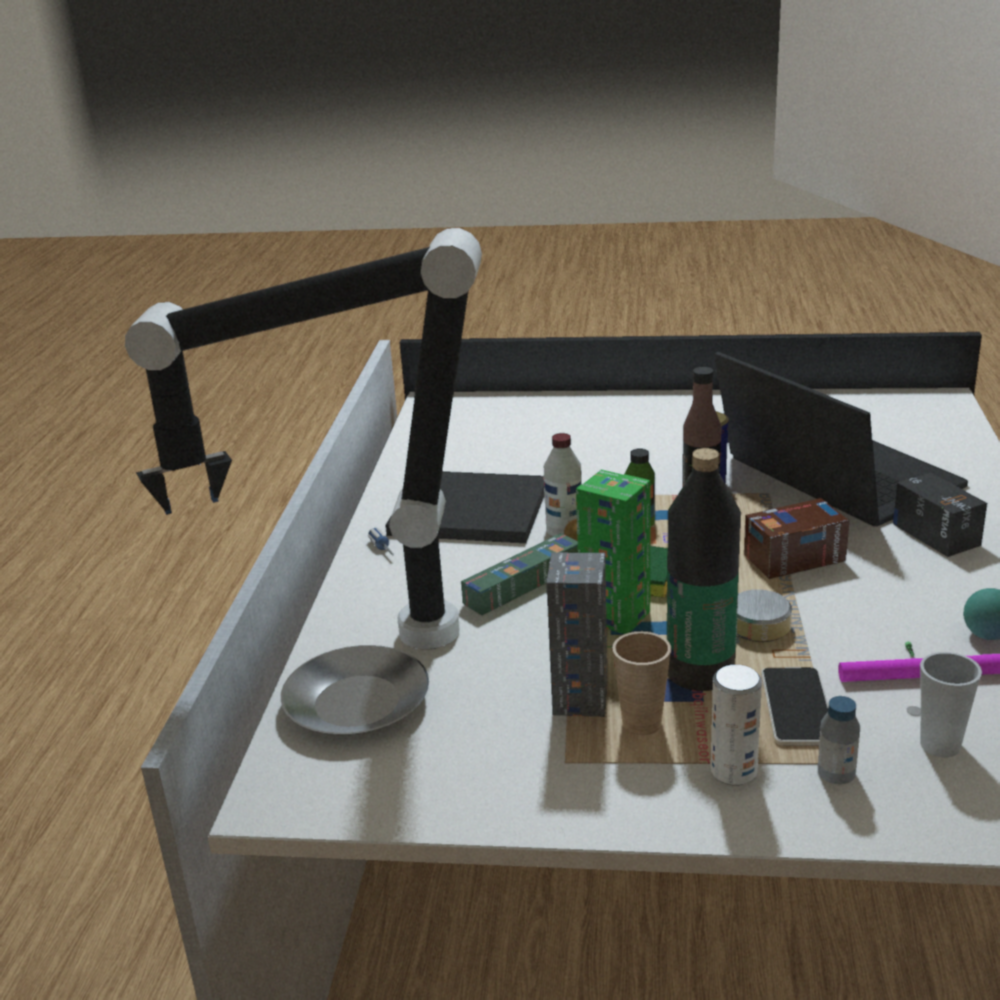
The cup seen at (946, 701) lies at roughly 1.40 metres from the camera.
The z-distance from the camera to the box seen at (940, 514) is 1.82 metres.
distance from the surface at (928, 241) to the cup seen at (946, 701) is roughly 4.54 metres
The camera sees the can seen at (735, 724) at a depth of 1.37 metres.
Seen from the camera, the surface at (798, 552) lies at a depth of 1.79 metres.
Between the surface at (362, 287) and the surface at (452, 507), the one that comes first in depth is the surface at (362, 287).
